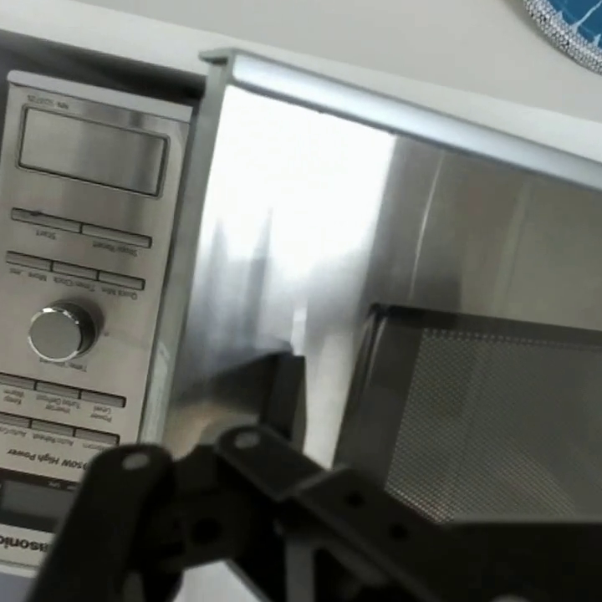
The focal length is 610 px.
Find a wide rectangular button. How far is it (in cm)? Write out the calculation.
Location: (93, 231)
Opposite edges: (82, 228), (151, 243)
Apparent span = √((151 − 82)² + (243 − 228)²) = 71 px
Physical span ≈ 3.4 cm
Distance from the camera = focal length × physical span / apparent span = 610 × 3.4 / 71 = 29.2 cm
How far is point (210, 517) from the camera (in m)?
0.11
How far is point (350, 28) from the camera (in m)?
0.61
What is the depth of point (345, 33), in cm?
61.2
